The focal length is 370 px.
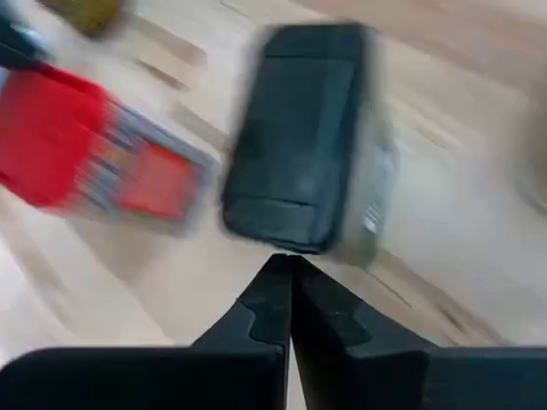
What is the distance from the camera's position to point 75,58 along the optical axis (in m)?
0.249

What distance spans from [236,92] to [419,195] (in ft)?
0.347

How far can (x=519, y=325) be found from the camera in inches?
5.32

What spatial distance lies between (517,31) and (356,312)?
150 mm

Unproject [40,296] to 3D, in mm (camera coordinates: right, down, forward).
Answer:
(-143, 56, 218)

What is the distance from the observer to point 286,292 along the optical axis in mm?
79

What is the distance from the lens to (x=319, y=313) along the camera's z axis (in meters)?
0.071

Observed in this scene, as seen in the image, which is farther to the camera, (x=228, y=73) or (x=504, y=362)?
(x=228, y=73)

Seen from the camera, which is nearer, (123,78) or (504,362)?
(504,362)

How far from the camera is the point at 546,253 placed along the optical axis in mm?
137

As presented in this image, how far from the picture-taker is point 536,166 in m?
0.143

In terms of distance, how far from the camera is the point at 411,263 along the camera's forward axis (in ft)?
0.495

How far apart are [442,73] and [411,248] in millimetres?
76

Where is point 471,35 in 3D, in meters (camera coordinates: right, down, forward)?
(0.083, -0.072, 0.160)

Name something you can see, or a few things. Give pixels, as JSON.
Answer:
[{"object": "black pepper tin", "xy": [308, 138]}]

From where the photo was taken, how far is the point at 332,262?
0.530ft

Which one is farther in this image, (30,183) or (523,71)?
(523,71)

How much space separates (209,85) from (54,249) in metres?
0.138
